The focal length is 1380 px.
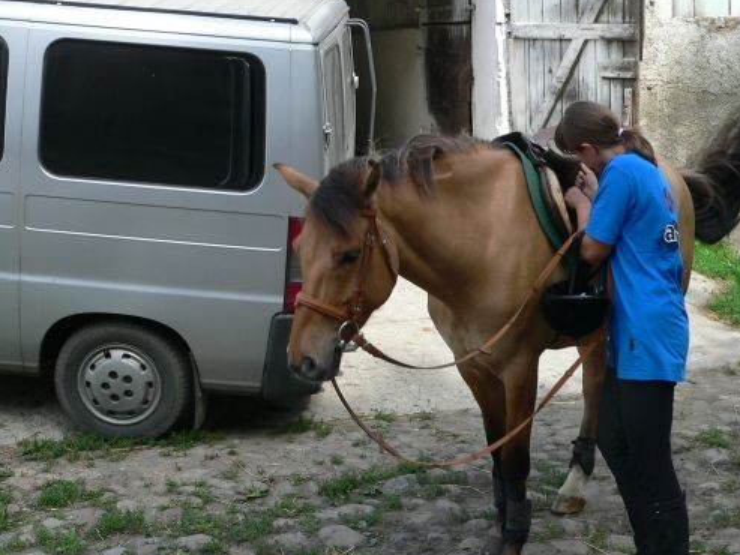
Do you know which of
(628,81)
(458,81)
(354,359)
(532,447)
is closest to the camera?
(532,447)

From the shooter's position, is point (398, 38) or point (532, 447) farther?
point (398, 38)

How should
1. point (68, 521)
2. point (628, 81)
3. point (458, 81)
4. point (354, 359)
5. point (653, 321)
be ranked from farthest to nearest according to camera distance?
1. point (458, 81)
2. point (628, 81)
3. point (354, 359)
4. point (68, 521)
5. point (653, 321)

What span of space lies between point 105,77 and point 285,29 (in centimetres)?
84

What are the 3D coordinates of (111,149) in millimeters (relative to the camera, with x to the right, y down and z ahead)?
(-1157, -577, 6291)

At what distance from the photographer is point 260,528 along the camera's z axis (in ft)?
17.5

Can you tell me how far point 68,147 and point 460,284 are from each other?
2.35 metres

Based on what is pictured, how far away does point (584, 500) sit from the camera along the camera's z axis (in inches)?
222

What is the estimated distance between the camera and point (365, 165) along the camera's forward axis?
4417 mm

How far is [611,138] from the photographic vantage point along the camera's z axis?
451cm

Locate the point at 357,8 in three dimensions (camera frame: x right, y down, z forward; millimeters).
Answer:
(-144, -3228, 16574)

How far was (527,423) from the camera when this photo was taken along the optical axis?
4.78 m

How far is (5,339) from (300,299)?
260 cm

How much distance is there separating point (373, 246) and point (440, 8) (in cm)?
888

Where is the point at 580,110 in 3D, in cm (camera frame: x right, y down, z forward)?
(69, -55, 453)

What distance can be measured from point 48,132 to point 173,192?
0.63m

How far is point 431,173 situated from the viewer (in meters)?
4.66

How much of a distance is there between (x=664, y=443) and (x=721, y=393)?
311 centimetres

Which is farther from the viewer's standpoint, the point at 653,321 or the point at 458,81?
the point at 458,81

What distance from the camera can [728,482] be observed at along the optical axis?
590 cm

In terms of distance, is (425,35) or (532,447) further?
(425,35)

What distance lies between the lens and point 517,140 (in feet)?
16.6

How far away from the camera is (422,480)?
5.95 meters
